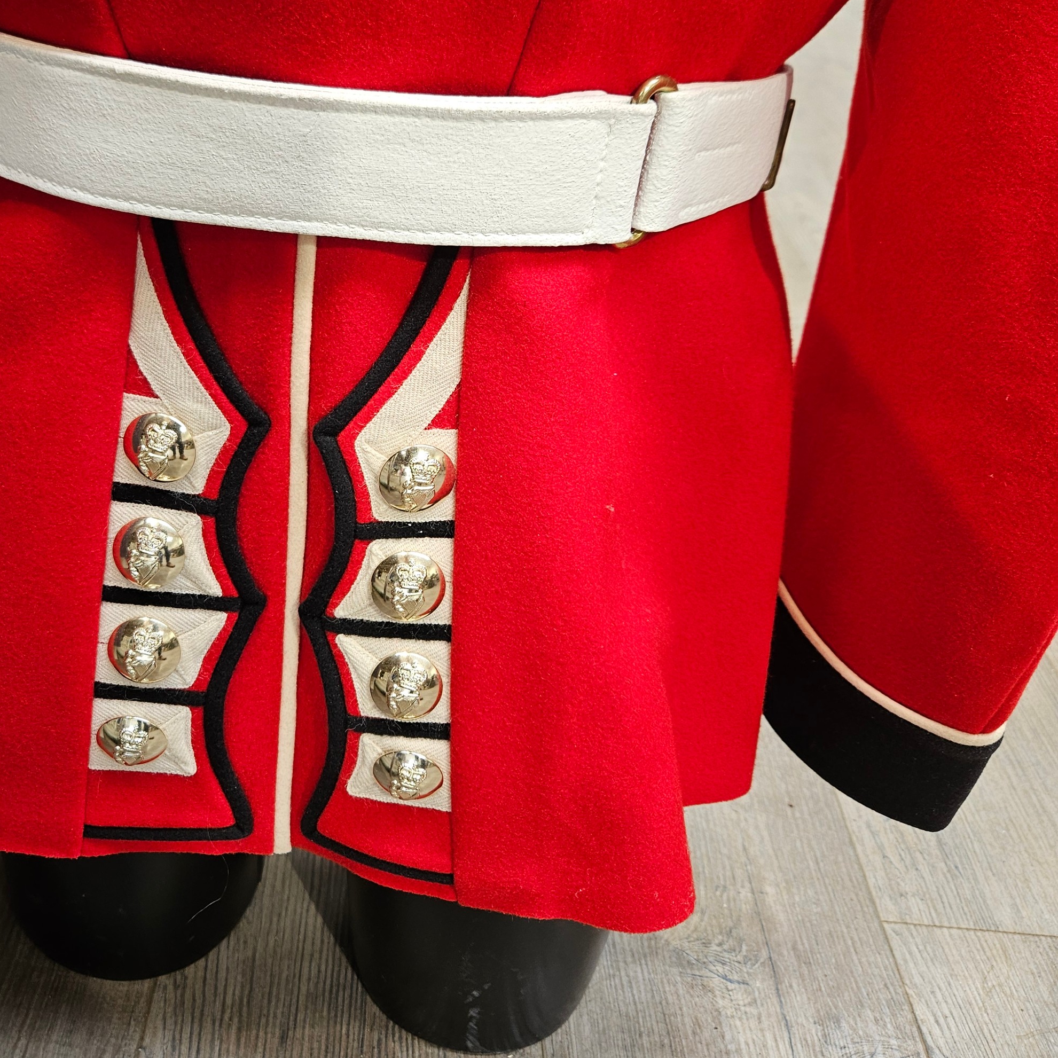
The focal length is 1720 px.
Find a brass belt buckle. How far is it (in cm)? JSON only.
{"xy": [643, 98], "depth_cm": 61.9}
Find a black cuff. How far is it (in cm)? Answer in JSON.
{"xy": [864, 737], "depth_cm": 72.9}
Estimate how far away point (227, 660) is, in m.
0.692
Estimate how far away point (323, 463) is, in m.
0.657
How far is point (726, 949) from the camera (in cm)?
96.2
